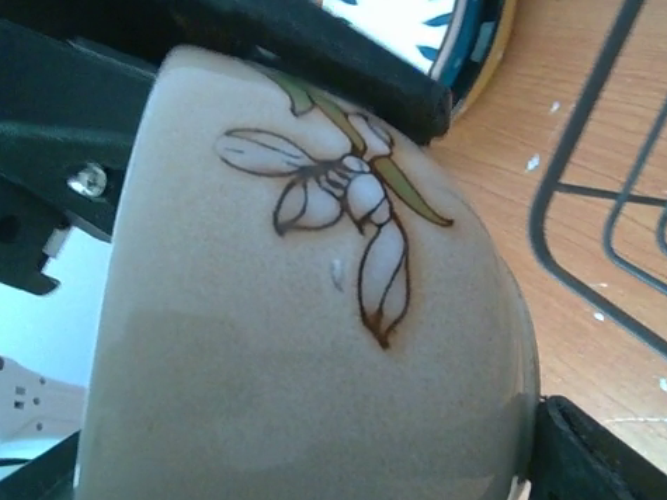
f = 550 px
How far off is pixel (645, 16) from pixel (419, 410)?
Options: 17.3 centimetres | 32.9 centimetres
32.9 centimetres
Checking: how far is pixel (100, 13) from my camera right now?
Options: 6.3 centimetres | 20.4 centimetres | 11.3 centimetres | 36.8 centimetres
11.3 centimetres
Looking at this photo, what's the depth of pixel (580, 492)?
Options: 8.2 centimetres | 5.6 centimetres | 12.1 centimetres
8.2 centimetres
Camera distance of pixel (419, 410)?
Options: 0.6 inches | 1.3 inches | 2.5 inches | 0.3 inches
2.5 inches
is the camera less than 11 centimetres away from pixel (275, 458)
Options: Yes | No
Yes
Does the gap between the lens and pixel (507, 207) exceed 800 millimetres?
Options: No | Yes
No
